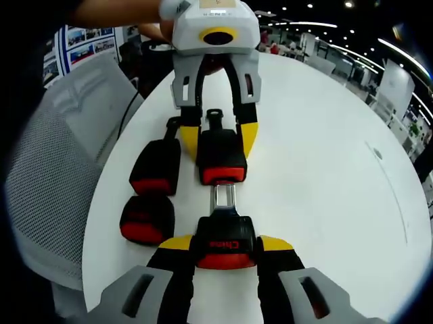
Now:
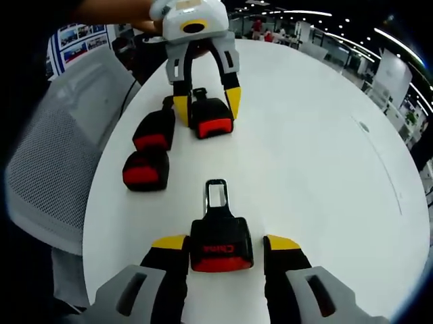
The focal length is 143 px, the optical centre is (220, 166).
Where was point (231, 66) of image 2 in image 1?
[250, 94]
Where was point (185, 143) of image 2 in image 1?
[192, 185]
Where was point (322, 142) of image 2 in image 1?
[340, 181]
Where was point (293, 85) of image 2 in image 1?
[309, 108]
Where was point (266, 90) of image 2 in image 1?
[282, 115]
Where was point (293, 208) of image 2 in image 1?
[308, 264]
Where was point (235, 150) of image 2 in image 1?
[252, 199]
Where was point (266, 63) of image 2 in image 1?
[278, 80]
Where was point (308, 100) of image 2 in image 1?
[324, 127]
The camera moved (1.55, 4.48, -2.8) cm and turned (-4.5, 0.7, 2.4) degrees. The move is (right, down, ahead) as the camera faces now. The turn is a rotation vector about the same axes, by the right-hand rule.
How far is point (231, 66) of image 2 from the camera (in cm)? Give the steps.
Same point in image 1: (250, 94)
Lens distortion: too large to triangulate
Depth ≈ 16.4 cm
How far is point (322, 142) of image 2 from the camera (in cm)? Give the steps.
Same point in image 1: (340, 181)
Lens distortion: too large to triangulate
Depth ≈ 20.1 cm
